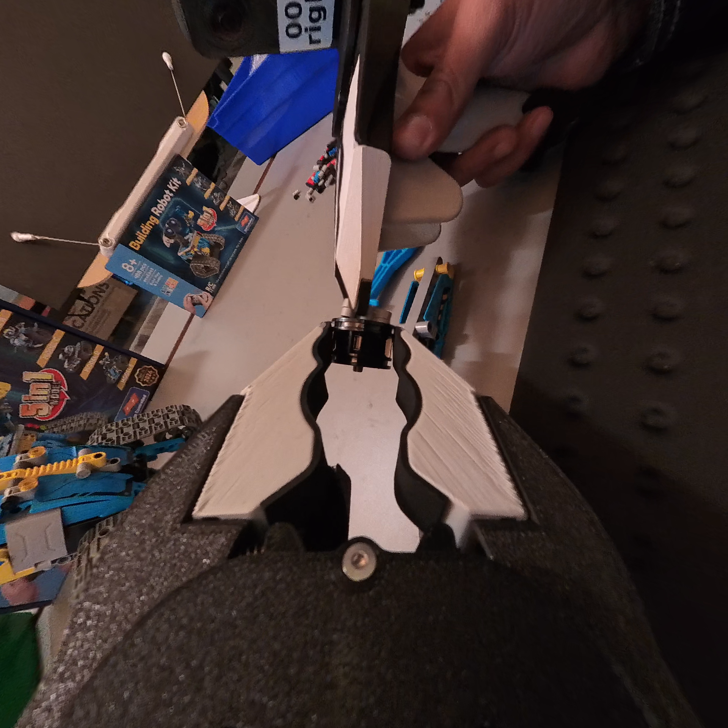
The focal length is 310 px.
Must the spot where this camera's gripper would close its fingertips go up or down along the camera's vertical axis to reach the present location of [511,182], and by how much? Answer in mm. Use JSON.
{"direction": "up", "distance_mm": 111}

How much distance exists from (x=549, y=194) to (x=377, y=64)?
134 millimetres

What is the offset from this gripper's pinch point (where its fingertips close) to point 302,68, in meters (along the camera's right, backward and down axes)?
(-0.086, -0.277, -0.401)

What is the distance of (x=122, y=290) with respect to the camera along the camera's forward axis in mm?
3368

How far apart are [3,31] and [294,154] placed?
1.108 ft

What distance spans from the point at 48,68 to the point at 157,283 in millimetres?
264

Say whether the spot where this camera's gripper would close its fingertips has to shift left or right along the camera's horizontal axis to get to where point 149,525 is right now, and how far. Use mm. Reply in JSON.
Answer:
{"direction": "left", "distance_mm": 42}

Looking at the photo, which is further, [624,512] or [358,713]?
[624,512]

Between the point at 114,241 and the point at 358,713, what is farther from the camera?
the point at 114,241

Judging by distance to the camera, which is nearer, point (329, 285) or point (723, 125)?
point (723, 125)

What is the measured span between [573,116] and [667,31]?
4.6 cm

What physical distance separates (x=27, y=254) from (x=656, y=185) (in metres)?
0.592

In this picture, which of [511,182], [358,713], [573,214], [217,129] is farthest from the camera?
[217,129]

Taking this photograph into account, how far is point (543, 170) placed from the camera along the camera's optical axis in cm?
19.9

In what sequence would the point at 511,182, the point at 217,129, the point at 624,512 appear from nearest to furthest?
1. the point at 624,512
2. the point at 511,182
3. the point at 217,129

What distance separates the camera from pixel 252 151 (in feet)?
1.913

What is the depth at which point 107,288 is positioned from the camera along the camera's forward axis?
3241 mm

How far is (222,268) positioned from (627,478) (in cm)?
51.5

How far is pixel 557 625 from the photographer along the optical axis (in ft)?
0.146

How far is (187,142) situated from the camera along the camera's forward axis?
16.85 inches

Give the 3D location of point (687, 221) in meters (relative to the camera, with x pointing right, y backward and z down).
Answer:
(0.130, -0.123, -0.057)

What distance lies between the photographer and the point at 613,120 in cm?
16.1

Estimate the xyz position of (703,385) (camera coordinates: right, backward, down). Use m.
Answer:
(0.113, -0.102, 0.007)

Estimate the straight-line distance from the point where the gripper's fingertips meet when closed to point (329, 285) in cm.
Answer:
16.0

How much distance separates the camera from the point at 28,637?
1.186 feet

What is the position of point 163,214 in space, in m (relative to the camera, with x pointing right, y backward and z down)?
(-0.275, -0.418, -0.204)

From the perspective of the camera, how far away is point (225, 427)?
83mm
